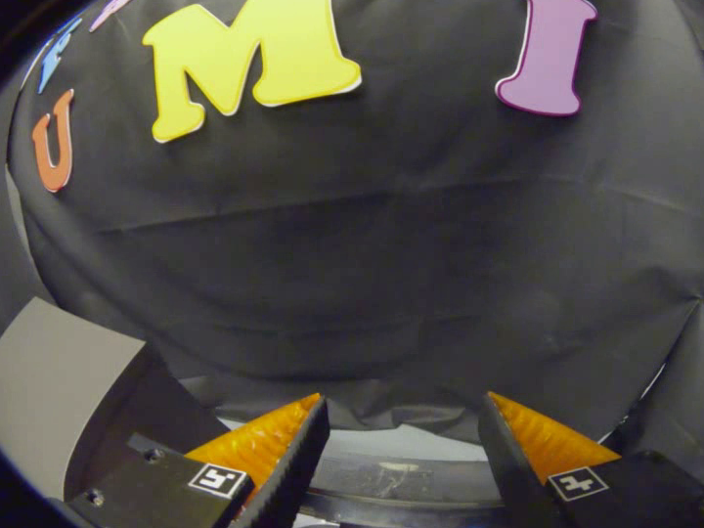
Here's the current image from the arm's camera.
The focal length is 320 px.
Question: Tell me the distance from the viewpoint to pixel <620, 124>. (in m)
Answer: 0.286 m.

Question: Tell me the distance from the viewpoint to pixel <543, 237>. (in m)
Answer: 0.461 m.

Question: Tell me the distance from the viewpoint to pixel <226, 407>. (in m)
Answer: 1.085 m.

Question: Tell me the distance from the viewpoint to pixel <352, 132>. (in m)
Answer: 0.414 m.

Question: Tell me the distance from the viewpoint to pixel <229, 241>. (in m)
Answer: 0.570 m.

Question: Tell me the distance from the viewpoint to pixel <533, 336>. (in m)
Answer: 0.574 m.

